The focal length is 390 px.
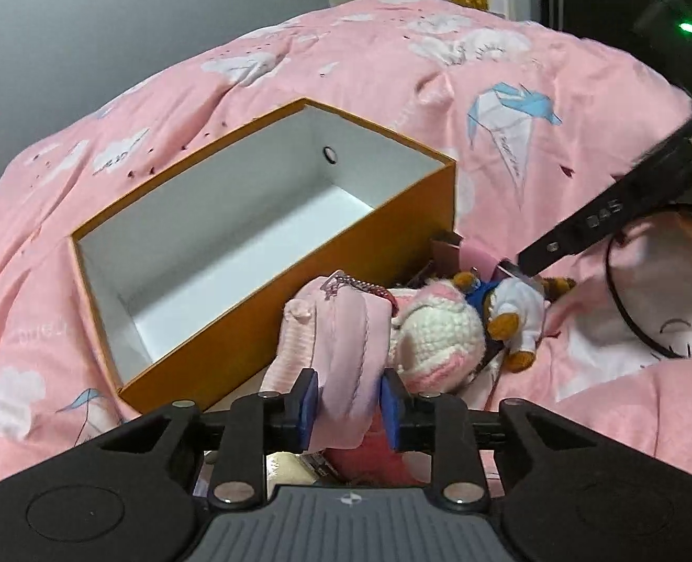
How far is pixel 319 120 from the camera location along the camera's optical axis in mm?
425

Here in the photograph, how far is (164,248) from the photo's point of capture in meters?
0.404

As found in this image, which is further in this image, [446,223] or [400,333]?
[446,223]

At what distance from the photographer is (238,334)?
240 millimetres

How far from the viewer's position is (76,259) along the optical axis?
28.8cm

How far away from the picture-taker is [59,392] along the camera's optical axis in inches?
10.42

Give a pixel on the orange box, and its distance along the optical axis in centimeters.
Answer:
(348, 251), 26.9 centimeters

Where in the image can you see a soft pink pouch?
(344, 338)

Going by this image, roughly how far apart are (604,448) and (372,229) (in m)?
0.227

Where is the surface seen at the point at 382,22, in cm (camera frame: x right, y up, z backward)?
(11.1, 80.7, -102.4)

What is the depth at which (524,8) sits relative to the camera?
1.667 meters

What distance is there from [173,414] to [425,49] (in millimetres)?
623

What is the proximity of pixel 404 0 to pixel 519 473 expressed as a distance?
5.250ft

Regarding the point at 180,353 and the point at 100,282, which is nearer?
the point at 180,353

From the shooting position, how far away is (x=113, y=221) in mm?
343

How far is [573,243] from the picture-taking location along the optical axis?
181mm

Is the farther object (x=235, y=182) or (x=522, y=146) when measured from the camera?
(x=235, y=182)

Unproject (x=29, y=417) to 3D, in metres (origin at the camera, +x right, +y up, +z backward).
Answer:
(-0.265, -0.112, -0.231)

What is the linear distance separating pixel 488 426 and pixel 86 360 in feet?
1.180
